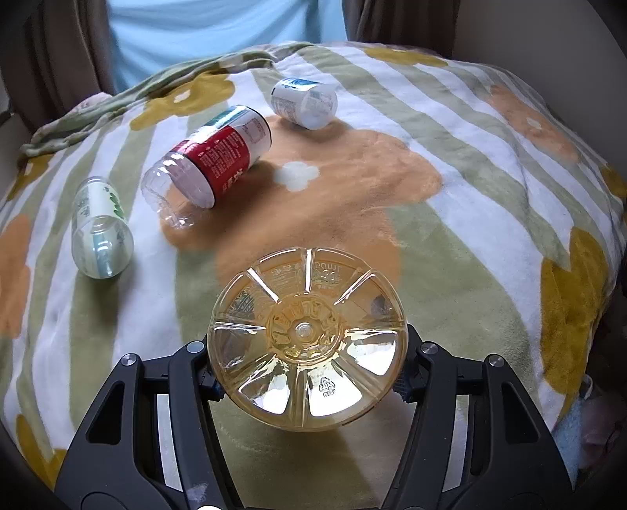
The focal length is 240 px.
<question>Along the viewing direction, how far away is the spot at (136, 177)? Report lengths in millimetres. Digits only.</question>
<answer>245</answer>
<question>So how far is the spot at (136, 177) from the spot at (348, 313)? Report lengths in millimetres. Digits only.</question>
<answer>315</answer>
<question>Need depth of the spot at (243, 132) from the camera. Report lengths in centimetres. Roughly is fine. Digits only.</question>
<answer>19</answer>
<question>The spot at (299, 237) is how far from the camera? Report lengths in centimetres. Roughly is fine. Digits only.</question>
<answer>17</answer>
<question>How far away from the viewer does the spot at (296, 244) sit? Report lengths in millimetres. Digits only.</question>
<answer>168</answer>
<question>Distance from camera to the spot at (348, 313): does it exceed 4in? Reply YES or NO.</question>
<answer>NO</answer>
